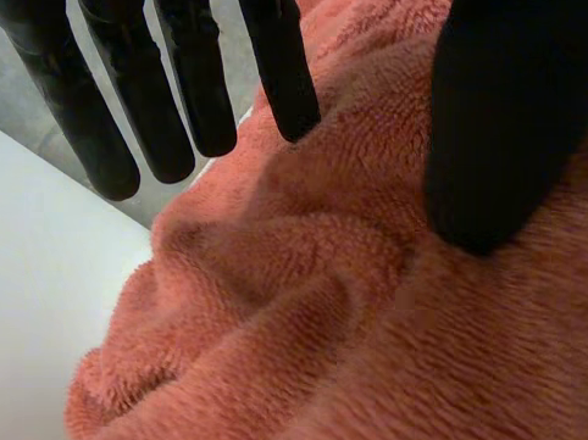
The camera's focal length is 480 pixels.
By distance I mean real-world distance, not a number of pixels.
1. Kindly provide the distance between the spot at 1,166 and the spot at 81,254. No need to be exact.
101 mm
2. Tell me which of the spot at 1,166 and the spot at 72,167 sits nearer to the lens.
The spot at 1,166
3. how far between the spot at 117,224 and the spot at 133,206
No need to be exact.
53 mm
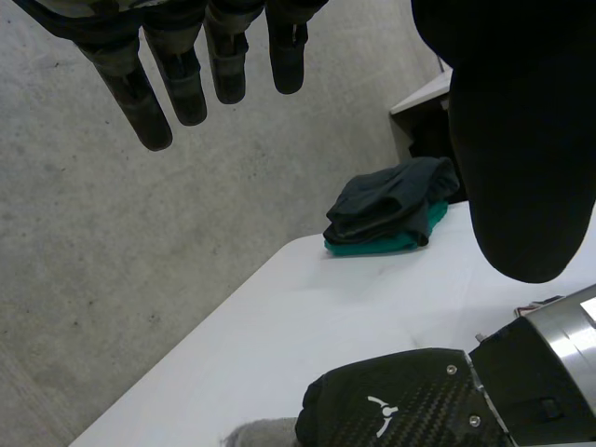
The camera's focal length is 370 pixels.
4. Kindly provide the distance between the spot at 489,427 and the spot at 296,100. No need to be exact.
1136 mm
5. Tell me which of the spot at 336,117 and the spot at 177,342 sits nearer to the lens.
The spot at 177,342
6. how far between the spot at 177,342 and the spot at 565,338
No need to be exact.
705 mm
